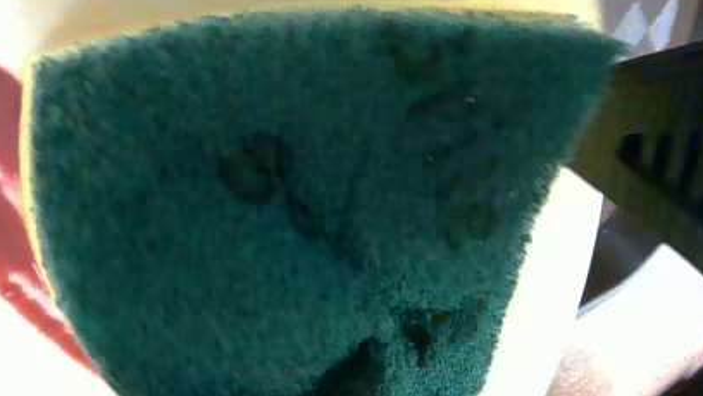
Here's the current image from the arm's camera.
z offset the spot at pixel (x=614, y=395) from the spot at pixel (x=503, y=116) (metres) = 0.186
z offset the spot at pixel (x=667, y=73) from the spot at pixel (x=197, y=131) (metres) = 0.024
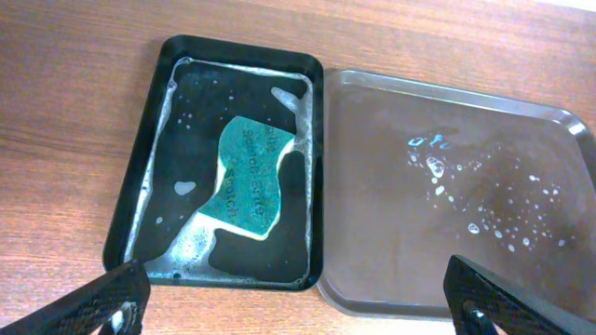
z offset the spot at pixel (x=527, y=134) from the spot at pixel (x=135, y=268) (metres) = 0.350
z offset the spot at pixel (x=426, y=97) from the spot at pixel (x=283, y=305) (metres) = 0.144
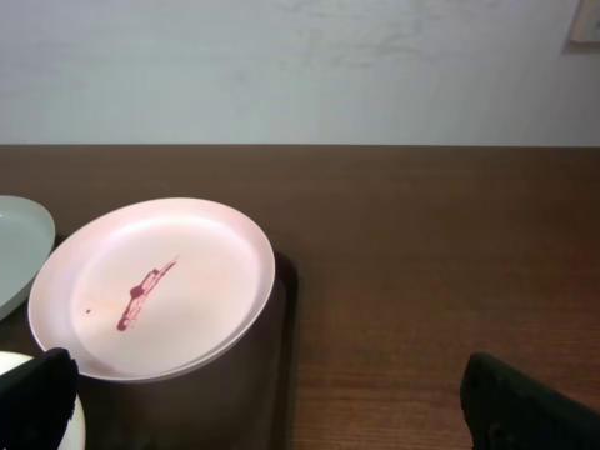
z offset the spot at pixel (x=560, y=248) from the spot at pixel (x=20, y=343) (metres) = 0.125
